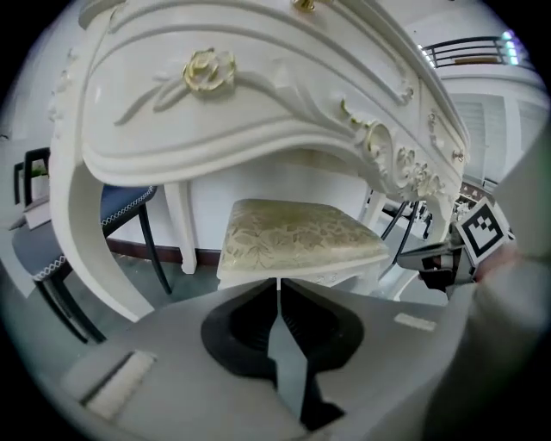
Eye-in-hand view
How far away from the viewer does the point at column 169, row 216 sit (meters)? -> 0.454
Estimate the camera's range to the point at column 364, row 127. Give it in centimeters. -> 8.2
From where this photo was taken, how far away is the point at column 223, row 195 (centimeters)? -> 48.6
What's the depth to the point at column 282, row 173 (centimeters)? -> 49.7
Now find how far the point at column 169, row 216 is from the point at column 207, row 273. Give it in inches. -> 12.5
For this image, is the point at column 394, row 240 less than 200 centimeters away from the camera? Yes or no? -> Yes
